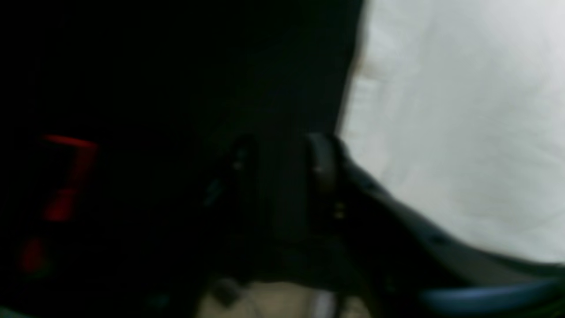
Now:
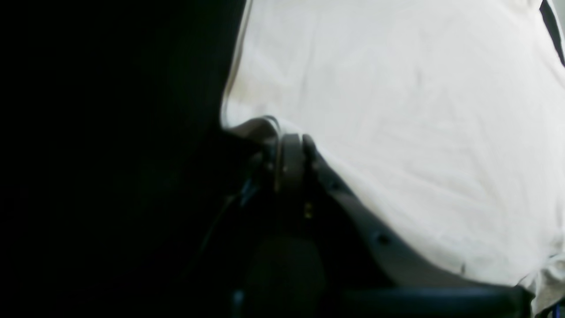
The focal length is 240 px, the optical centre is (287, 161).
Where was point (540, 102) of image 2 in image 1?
out of view
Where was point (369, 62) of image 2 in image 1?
[483, 34]
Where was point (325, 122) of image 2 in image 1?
[437, 93]
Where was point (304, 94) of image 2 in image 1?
[416, 68]
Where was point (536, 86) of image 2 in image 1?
out of view
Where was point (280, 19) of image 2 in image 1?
[393, 0]
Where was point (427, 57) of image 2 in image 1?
[550, 25]
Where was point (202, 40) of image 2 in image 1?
[326, 25]
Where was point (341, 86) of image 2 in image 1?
[453, 59]
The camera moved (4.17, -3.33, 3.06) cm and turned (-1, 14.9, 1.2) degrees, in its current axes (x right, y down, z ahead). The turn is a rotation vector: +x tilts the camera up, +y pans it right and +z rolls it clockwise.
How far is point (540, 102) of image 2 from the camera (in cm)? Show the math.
Same point in image 1: out of view, so can't triangulate
Depth ≈ 37.4 cm
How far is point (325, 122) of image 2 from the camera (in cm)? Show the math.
Same point in image 1: (437, 93)
Lens distortion: small
With the camera's turn undone = (437, 93) rotated by (1, -14.9, -1.2) degrees = (360, 94)
Shift in x = 360 - 325 = 35 px
Pixels from centre = 360 - 287 = 73 px
Depth = (focal length * move right - pixels from centre * move ahead) / shift = (240 * 4.17 - 73 * 3.06) / 35 = (1000.8 - 223.38) / 35 = 777.42 / 35 = 22.2 cm
